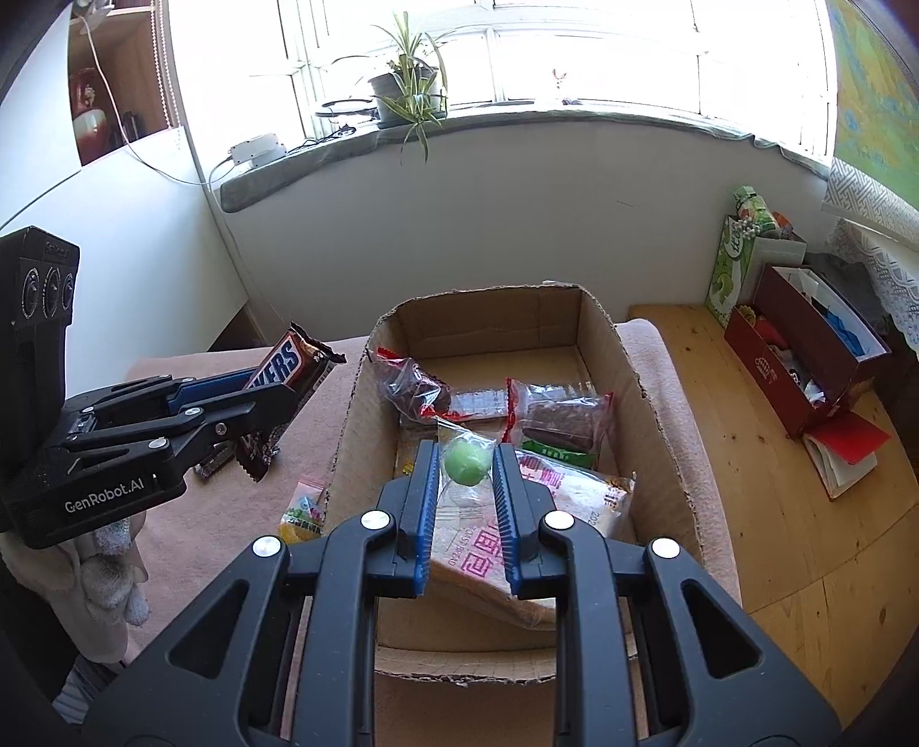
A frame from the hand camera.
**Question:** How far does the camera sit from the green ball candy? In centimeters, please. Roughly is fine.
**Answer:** 11

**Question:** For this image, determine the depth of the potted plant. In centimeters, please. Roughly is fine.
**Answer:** 41

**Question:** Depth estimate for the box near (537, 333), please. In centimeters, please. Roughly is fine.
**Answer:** 31

